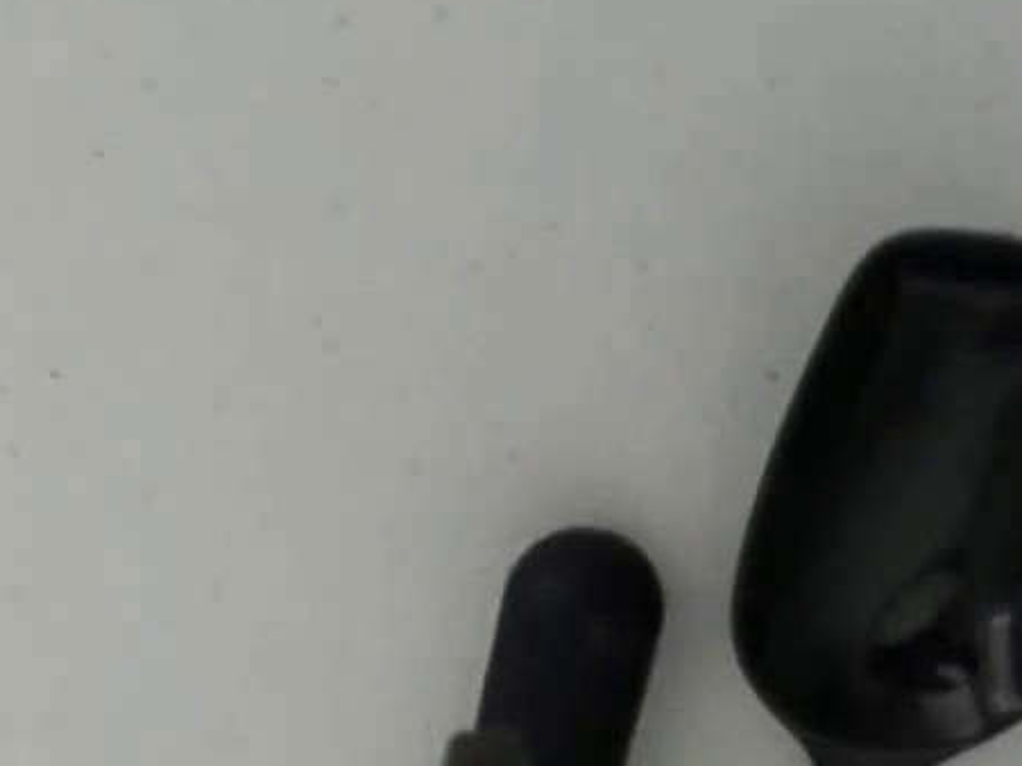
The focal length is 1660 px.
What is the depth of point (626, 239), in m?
0.24
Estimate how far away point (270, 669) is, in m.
0.25
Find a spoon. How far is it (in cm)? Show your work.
Pixel: (941, 497)
Endpoints: (733, 611), (1020, 718)
Size in the image = √((1020 − 733)² + (718 − 611)²) = 306 px
True size ≈ 4.2 cm
Depth = focal length × true size / size in the image = 1660 × 4.2 / 306 = 22.8 cm
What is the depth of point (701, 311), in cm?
24.4
